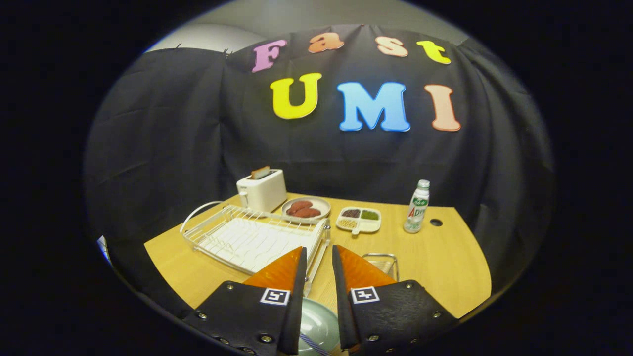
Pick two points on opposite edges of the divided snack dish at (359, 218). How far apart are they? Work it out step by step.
Actual span ~ 15.7 cm
Edge pixels: (337, 219), (381, 223)
Apparent span = sqrt((381 - 337)**2 + (223 - 219)**2) = 44 px
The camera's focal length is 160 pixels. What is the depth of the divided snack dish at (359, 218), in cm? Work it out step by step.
Depth = focal length * actual span / apparent span = 160 * 15.7 / 44 = 57.1 cm
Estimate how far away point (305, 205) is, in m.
0.677
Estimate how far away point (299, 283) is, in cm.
8.2
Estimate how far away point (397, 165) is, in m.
0.721
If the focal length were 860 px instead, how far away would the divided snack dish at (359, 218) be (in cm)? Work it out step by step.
Depth = focal length * actual span / apparent span = 860 * 15.7 / 44 = 306.9 cm
